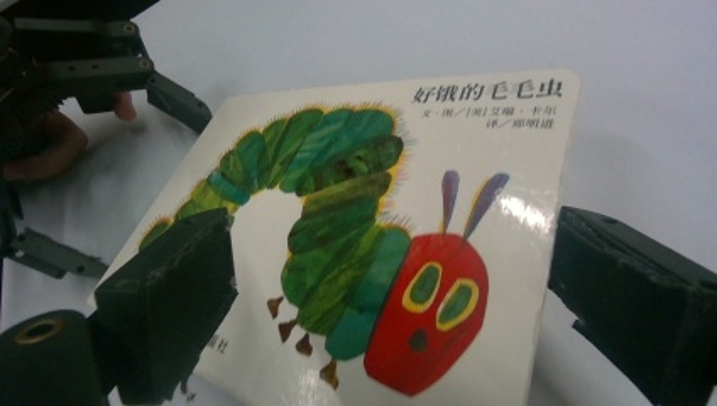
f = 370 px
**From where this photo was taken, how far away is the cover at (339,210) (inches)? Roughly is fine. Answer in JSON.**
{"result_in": 5}

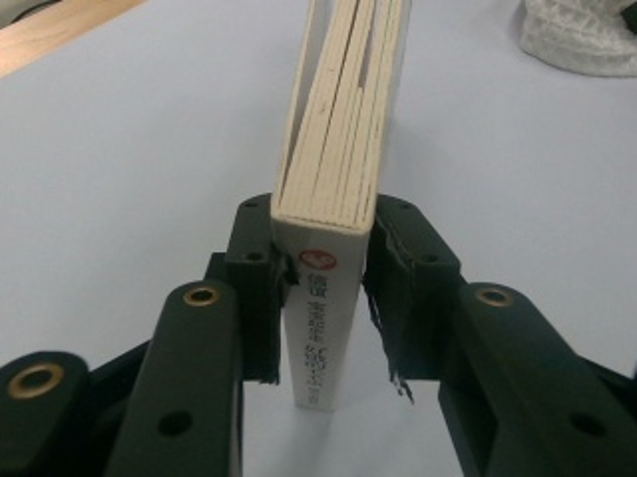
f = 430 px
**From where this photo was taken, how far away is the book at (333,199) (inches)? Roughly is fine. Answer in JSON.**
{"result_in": 3}

